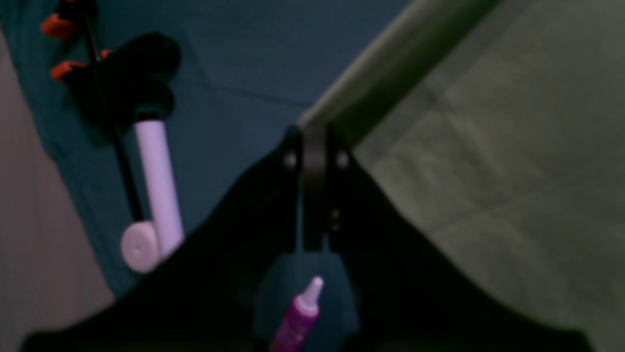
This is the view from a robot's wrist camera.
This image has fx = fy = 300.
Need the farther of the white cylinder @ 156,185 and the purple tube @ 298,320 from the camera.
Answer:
the white cylinder
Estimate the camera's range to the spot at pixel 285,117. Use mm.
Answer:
roughly 159mm
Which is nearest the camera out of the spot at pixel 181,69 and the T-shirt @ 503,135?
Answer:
the T-shirt @ 503,135
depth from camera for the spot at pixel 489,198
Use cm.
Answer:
roughly 12.4cm
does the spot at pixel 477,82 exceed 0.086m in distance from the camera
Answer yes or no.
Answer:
yes
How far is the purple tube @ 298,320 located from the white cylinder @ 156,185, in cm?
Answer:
roughly 11.6cm
